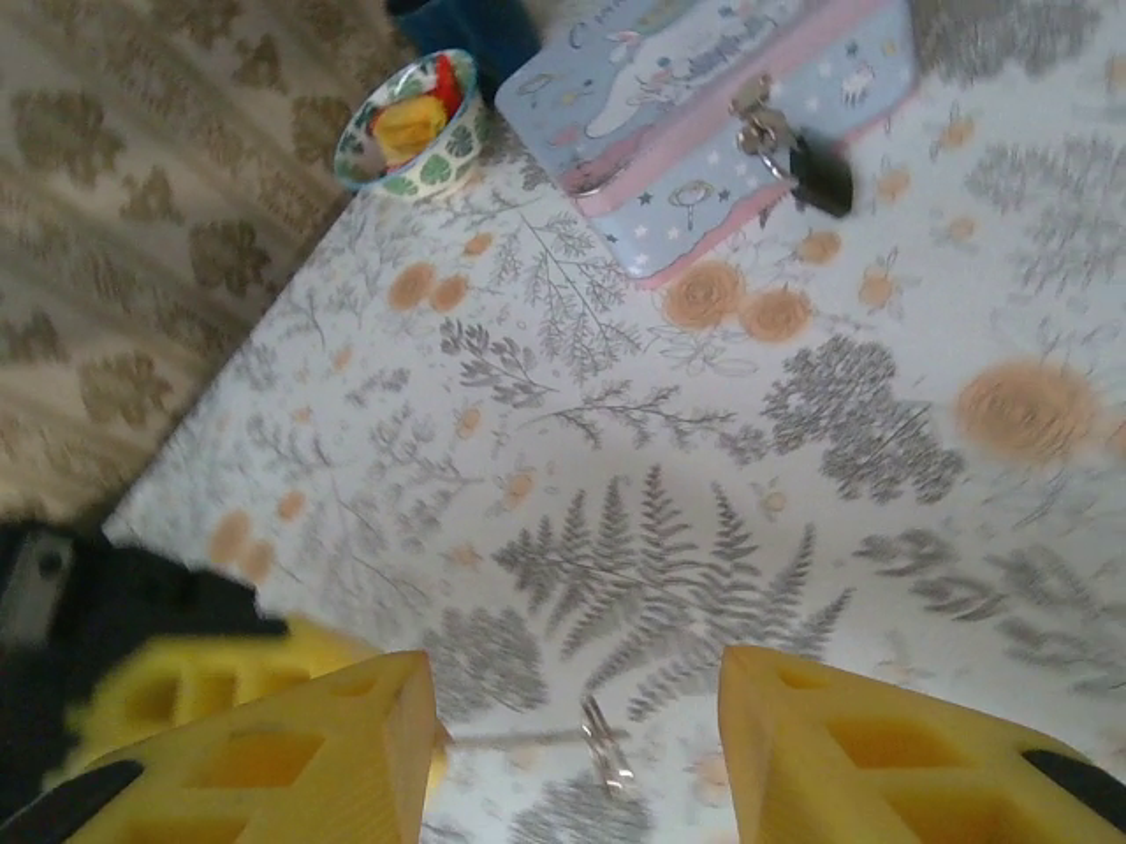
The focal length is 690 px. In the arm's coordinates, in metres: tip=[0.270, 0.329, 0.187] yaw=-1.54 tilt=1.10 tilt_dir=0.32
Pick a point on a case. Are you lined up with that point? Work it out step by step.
Case: at (688, 106)
Spot straight below the gripper: (838, 785)
Gap right in the picture ≈ 0.011 m, after correcting for the viewing angle (in raw pixels, the point is left of the landing spot)
Gap up in the picture ≈ 0.251 m
Picture right, in the arm's axes = (cos(yaw), sin(yaw)) = (cos(-1.54), sin(-1.54)) = (0.031, -1.000)
Picture up, in the arm's axes = (-sin(yaw), cos(yaw)) = (1.000, 0.031)
Move = gap right × picture right + gap up × picture up = 0.011 × (0.031, -1.000) + 0.251 × (1.000, 0.031) = (0.251, -0.003) m
New position = tip + move = (0.270, 0.329) + (0.251, -0.003) = (0.521, 0.326) m
Length of the move = √(0.251² + (-0.003)²) = 0.251 m
Lined up (within 0.02 m)? 0.251 ≥ 0.02, so no
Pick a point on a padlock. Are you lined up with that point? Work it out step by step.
Padlock: at (811, 174)
Spot straight below the gripper: (838, 785)
Gap right in the picture ≈ 0.047 m, after correcting for the viewing angle (in raw pixels, the point is left of the landing spot)
Gap up in the picture ≈ 0.241 m
Picture right, in the arm's axes = (cos(yaw), sin(yaw)) = (cos(-1.54), sin(-1.54)) = (0.031, -1.000)
Picture up, in the arm's axes = (-sin(yaw), cos(yaw)) = (1.000, 0.031)
Move = gap right × picture right + gap up × picture up = 0.047 × (0.031, -1.000) + 0.241 × (1.000, 0.031) = (0.242, -0.040) m
New position = tip + move = (0.270, 0.329) + (0.242, -0.040) = (0.512, 0.289) m
Length of the move = √(0.242² + (-0.040)²) = 0.245 m
Lined up (within 0.02 m)? 0.245 ≥ 0.02, so no
